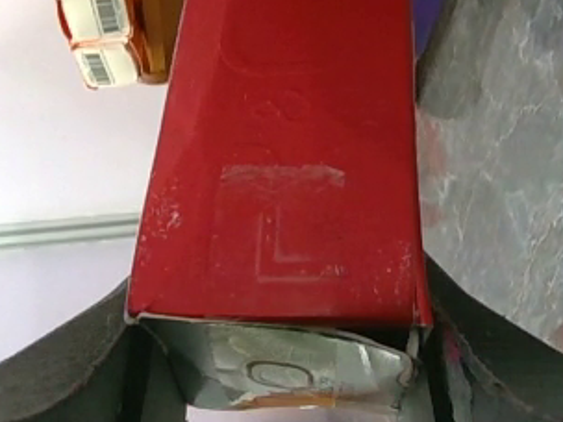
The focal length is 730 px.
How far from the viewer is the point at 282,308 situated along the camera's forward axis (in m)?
0.096

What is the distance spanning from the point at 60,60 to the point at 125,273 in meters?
0.439

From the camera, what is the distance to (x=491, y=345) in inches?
3.51

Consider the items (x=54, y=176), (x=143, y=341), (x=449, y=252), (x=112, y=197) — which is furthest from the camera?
(x=112, y=197)

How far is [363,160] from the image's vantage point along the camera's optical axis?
10.4 cm

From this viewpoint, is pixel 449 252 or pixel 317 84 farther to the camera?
pixel 449 252

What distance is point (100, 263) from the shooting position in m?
1.109

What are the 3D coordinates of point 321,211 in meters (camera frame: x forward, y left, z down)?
(0.102, -0.006, 0.000)

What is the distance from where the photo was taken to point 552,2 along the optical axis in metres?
0.262

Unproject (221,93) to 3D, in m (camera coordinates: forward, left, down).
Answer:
(0.112, 0.009, -0.018)

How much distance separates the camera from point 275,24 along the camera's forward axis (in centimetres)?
11.7

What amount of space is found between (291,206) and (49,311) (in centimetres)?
104.4

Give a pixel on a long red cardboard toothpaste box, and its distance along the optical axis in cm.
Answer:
(297,54), 11.4 cm

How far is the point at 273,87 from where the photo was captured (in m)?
0.111

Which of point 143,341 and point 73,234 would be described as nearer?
point 143,341

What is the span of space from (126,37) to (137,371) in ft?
0.982

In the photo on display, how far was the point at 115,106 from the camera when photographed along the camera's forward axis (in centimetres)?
84.1

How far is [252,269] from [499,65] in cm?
24.9
